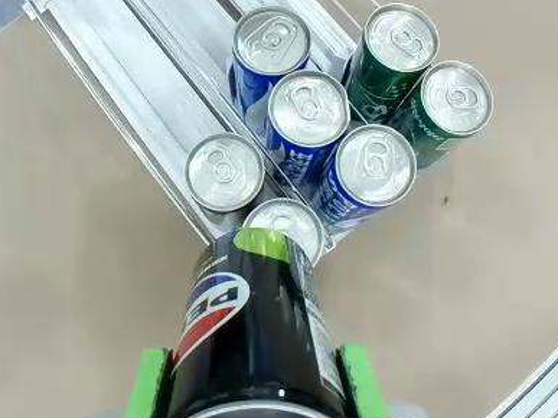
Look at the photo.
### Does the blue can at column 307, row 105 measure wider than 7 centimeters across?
no

